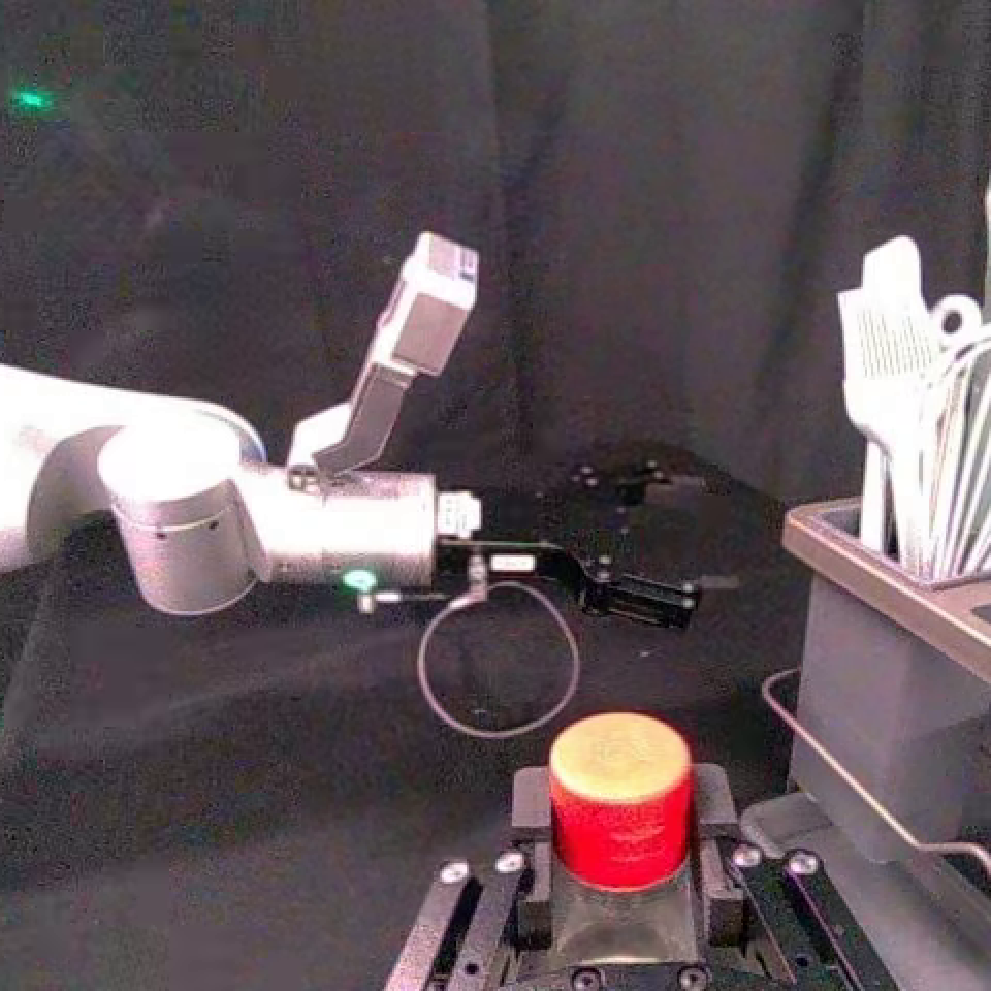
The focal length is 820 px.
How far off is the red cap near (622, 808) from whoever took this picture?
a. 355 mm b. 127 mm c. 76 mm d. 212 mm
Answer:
b
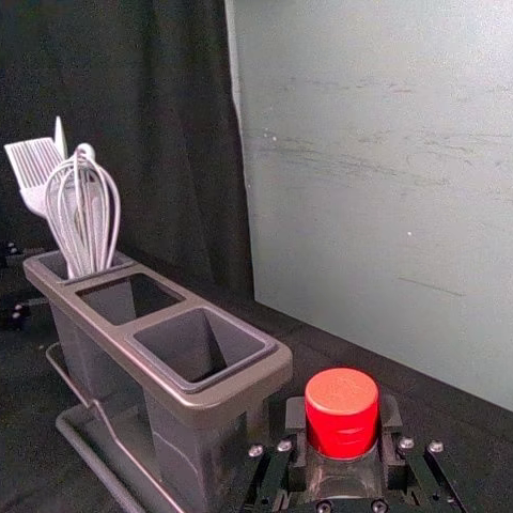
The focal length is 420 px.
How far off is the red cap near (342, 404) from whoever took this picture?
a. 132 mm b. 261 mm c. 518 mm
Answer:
a
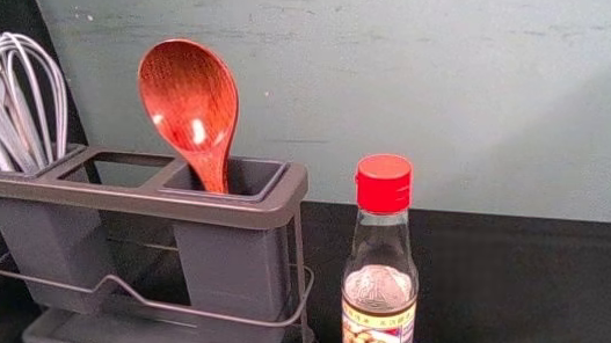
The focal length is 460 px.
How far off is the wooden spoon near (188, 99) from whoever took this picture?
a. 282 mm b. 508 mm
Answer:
a
